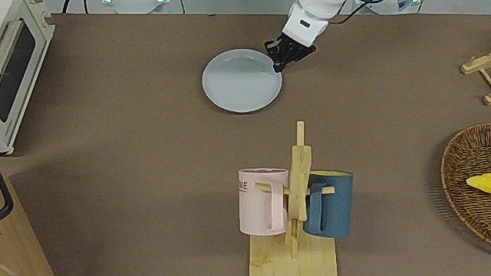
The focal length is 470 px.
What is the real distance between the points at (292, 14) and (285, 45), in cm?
10.7
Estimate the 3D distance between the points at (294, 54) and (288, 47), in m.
0.036
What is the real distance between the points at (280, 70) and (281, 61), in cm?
4.0
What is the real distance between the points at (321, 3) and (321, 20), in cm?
4.3
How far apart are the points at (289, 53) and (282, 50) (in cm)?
1.7
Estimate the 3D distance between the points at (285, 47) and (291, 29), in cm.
12.0
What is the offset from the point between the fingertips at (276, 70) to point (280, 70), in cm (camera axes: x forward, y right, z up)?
-1.1, 0.9, -0.1
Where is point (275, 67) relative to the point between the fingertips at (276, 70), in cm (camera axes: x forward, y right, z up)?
-2.4, -0.4, 0.4
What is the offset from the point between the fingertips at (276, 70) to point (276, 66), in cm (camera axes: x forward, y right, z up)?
-2.7, 0.0, 0.7
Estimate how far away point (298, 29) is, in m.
0.925
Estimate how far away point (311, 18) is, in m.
0.934
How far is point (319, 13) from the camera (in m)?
0.924
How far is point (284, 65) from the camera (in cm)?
110.5
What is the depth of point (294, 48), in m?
1.053
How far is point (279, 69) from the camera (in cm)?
111.1
